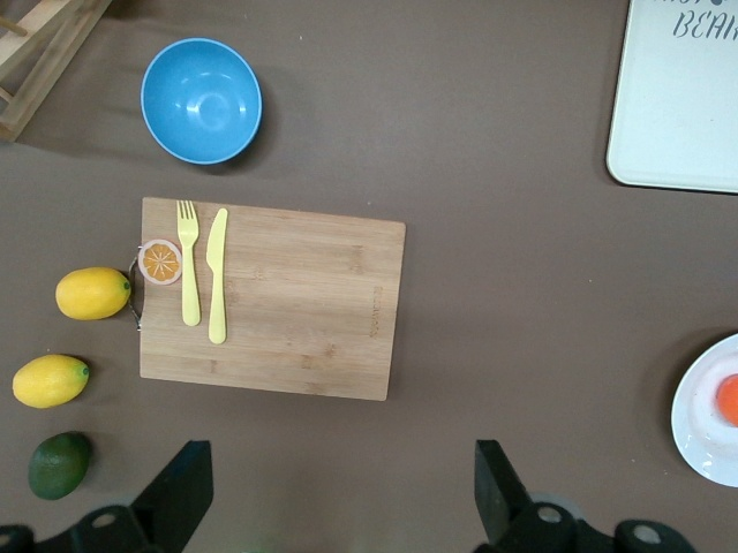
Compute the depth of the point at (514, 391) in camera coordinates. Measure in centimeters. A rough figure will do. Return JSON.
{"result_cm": 61}

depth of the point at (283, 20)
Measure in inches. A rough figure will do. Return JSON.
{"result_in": 21}

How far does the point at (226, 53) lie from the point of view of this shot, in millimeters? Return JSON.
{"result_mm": 493}

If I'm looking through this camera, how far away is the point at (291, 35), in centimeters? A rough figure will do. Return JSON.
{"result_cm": 53}

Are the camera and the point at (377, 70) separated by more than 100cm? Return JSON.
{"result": false}

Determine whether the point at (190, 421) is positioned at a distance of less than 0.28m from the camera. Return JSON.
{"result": false}

